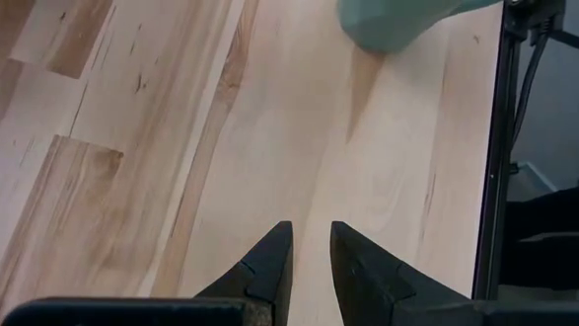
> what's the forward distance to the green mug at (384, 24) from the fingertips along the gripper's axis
roughly 15.6 centimeters
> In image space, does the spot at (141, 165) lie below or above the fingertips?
above
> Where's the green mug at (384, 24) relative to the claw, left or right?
right
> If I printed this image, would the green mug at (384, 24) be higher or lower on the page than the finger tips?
higher
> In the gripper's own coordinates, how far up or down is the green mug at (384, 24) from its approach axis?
8.3 centimeters up
